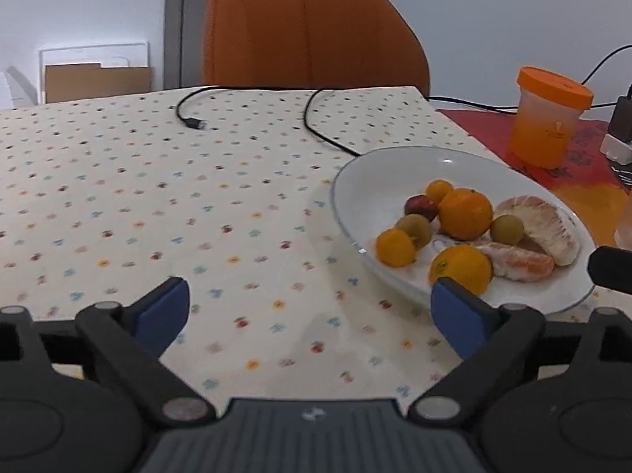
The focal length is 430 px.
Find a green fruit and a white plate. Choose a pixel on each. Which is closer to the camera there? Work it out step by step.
Green fruit: pixel (411, 224), depth ≈ 29.7 cm
White plate: pixel (369, 190), depth ≈ 33.6 cm
Compare the depths: 29.7 < 33.6
Closer: green fruit
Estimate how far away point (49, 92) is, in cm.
144.4
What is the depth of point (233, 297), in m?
0.253
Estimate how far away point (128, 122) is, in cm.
44.9
